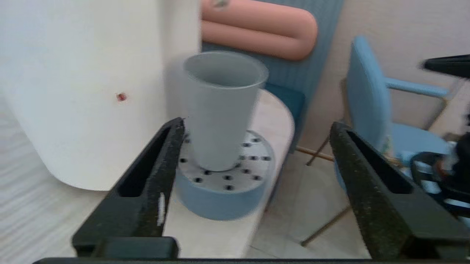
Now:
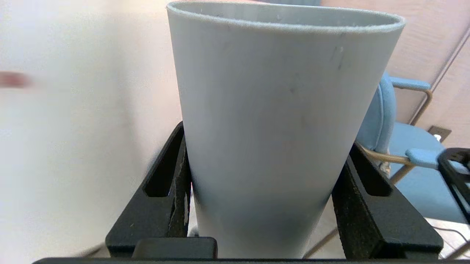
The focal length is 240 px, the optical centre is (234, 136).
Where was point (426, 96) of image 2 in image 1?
[443, 103]
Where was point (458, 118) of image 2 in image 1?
out of view
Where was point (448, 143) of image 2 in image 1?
hidden
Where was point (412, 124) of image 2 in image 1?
[426, 129]
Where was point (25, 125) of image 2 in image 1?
[123, 117]
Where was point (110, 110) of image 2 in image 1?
[161, 111]
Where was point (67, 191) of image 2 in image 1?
[135, 152]
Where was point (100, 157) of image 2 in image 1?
[153, 135]
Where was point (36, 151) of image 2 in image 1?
[126, 130]
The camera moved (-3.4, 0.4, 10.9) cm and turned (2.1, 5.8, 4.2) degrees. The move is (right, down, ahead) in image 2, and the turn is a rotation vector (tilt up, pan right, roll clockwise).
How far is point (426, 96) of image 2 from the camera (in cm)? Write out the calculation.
Match in image 1: (443, 103)
Lens distortion: small
Corrected for the turn = (443, 103) rotated by (-2.1, -5.8, -4.2) degrees = (400, 101)
Parallax in x = 400 - 426 = -26 px
Pixels from centre = 400 - 234 = 166 px
Depth = (focal length * move right - pixels from centre * move ahead) / parallax = (240 * (-3.4) - 166 * 10.9) / (-26) = (-816 - 1809.4) / (-26) = -2625.4 / (-26) = 101.0 cm
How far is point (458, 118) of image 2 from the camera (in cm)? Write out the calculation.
Match in image 1: out of view, so can't triangulate
Estimated depth: about 107.3 cm
